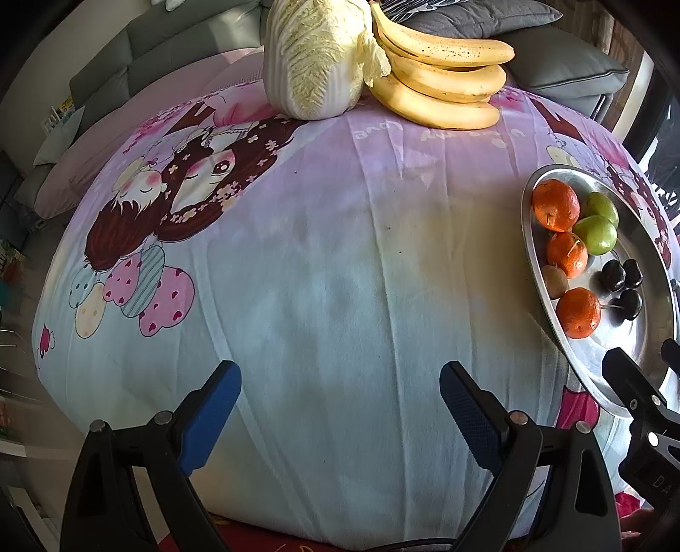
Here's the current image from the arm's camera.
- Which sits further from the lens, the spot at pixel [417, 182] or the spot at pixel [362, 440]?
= spot at pixel [417, 182]
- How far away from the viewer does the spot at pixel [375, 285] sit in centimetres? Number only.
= 16.7
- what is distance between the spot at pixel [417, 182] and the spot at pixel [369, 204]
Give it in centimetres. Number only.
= 4.8
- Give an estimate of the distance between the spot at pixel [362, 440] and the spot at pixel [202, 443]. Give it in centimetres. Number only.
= 9.2
